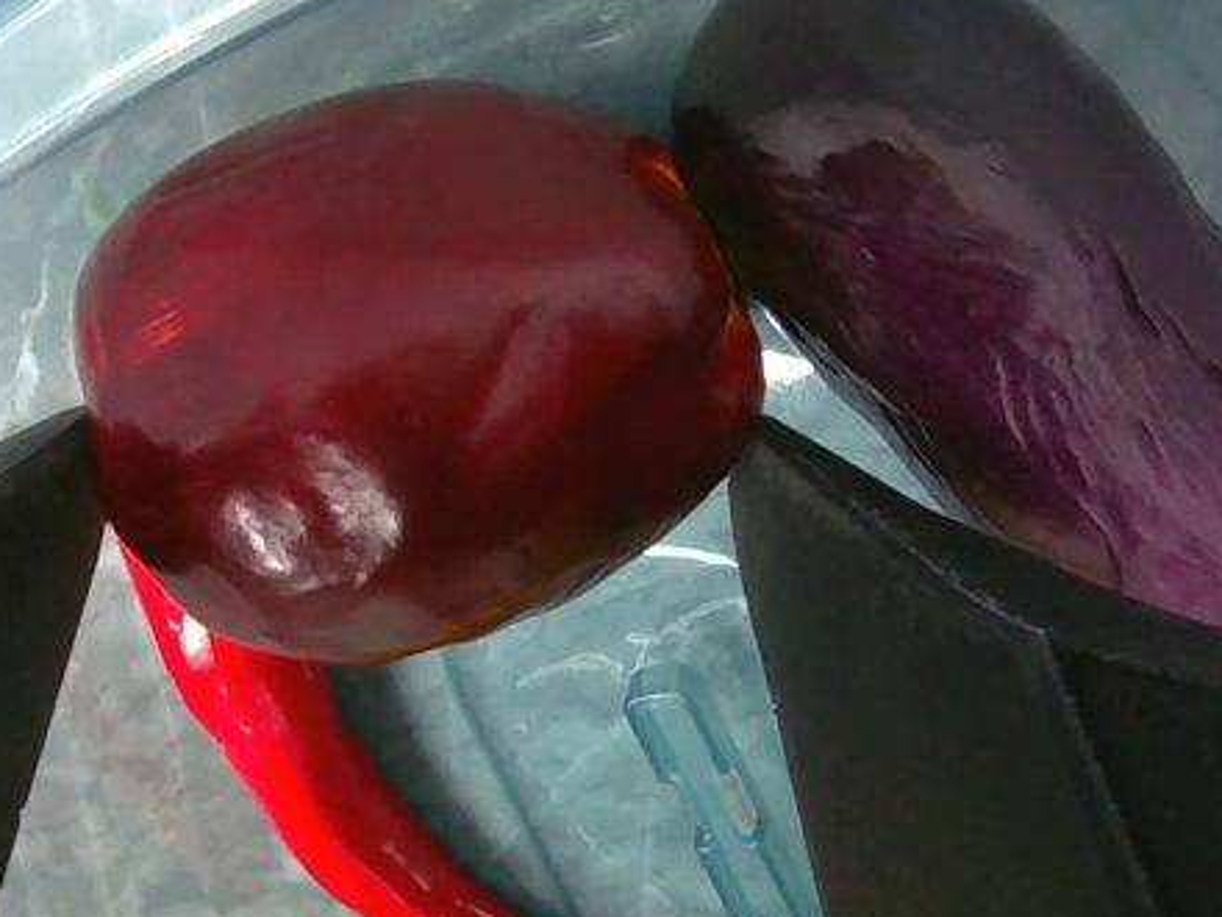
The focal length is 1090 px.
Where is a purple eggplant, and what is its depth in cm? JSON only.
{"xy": [920, 173], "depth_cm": 11.4}
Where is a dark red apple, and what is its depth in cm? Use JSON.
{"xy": [420, 351], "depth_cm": 11.1}
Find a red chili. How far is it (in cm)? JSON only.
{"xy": [268, 707], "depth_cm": 20.5}
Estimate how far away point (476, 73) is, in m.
0.174
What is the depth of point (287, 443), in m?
0.111
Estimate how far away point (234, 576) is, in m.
0.117
